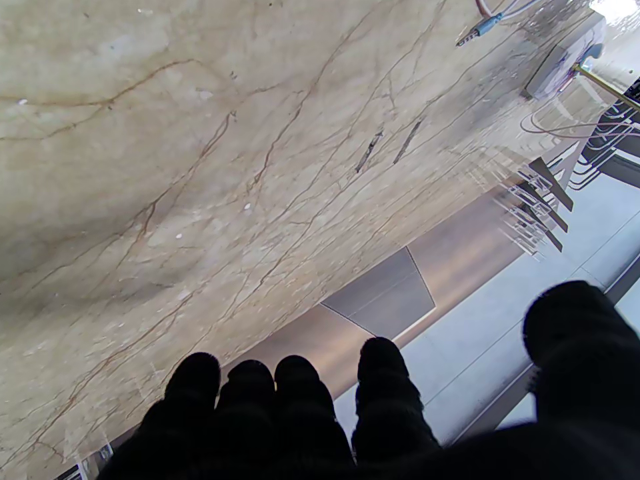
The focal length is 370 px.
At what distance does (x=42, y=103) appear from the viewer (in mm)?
119

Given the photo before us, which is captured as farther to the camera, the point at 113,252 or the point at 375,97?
the point at 375,97

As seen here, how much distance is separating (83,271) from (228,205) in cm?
9.2

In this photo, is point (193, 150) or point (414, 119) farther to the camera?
point (414, 119)

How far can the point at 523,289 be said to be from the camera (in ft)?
2.374

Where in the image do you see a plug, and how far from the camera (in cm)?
(483,28), 26.6 cm

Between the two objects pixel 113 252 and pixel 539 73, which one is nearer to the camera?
pixel 113 252

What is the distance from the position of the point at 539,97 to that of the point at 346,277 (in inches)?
13.15

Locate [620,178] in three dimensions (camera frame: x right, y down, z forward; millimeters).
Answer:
(773, -159, 991)

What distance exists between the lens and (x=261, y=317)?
0.454m

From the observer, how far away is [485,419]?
1.923ft

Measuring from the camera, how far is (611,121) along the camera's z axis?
1033 mm

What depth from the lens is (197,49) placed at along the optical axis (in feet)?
0.465

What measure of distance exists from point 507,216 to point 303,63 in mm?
758

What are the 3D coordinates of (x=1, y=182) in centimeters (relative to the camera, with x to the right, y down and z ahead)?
(-12.2, -2.2, 12.9)

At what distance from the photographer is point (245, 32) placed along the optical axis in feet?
0.493

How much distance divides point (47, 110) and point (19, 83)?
12 mm

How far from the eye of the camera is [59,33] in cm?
10.8
